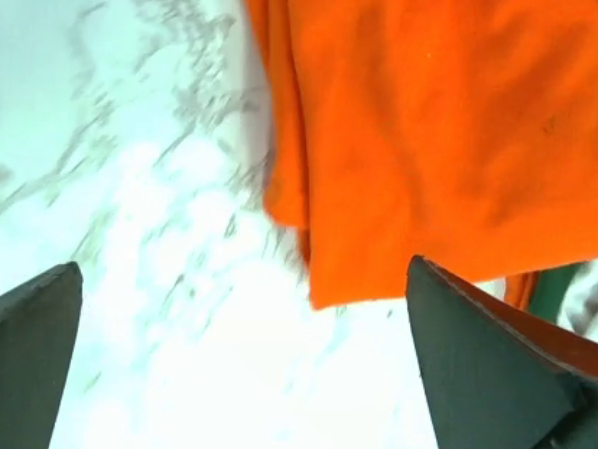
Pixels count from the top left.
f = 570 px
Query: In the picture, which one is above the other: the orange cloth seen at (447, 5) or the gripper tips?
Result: the orange cloth seen at (447, 5)
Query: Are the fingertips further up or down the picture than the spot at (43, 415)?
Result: up
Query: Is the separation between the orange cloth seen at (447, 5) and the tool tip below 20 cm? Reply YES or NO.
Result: YES
